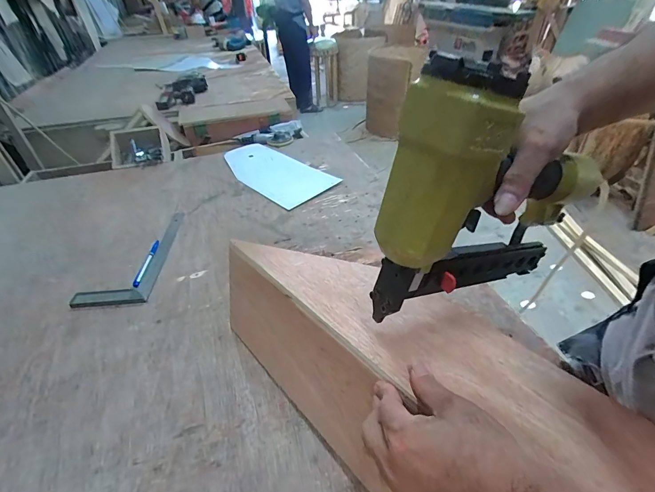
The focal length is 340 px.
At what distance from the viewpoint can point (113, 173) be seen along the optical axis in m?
0.99

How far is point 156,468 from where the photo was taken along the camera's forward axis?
0.42m

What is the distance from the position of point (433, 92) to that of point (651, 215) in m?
2.21

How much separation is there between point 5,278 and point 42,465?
427 millimetres

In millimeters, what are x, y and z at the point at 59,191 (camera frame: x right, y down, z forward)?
(-726, -148, 912)

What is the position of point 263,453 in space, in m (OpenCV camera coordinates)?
(-0.081, 0.264, 0.429)

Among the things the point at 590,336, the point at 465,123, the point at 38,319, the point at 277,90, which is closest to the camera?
the point at 465,123

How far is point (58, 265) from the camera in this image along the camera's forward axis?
689 millimetres

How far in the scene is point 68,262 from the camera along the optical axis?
699 mm

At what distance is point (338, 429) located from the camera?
0.38 m

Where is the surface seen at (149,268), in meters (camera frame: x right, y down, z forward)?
(-0.360, 0.046, 0.679)

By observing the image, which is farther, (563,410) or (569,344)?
(569,344)

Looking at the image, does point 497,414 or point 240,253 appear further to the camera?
point 240,253

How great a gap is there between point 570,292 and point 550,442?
1.53m

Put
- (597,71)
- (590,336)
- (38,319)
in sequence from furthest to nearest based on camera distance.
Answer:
(38,319) → (590,336) → (597,71)

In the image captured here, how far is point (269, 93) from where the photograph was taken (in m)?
1.55

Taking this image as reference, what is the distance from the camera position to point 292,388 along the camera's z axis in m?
0.46

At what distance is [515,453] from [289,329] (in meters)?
0.28

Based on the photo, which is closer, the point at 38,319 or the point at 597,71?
the point at 597,71

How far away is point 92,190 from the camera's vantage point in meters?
0.91

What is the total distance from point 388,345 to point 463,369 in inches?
2.96

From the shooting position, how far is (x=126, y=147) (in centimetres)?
109.3

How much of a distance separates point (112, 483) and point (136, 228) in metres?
0.54
